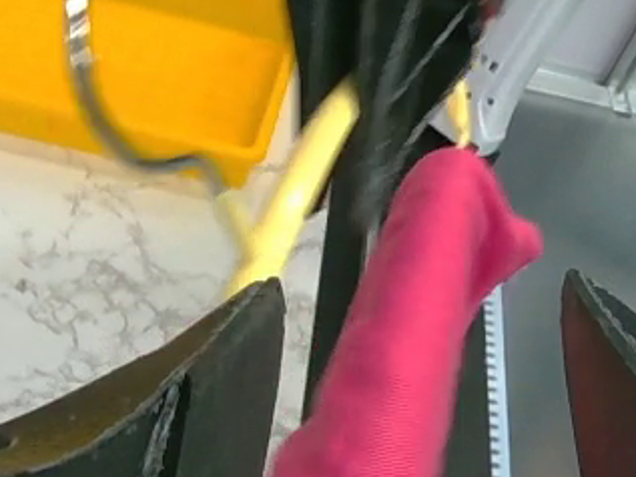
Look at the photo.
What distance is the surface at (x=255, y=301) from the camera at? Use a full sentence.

The surface at (x=255, y=301) lies at roughly 14.2 centimeters from the camera.

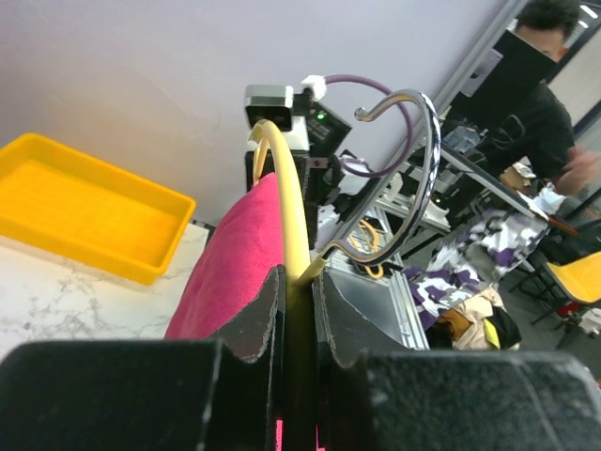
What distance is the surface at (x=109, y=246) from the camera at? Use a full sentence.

The surface at (x=109, y=246) lies at roughly 73.2 centimeters from the camera.

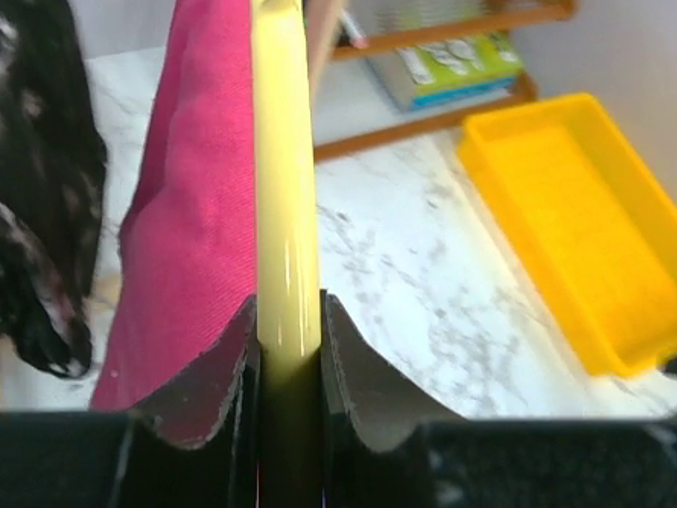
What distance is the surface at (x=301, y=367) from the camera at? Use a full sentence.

The surface at (x=301, y=367) lies at roughly 10.7 centimeters from the camera.

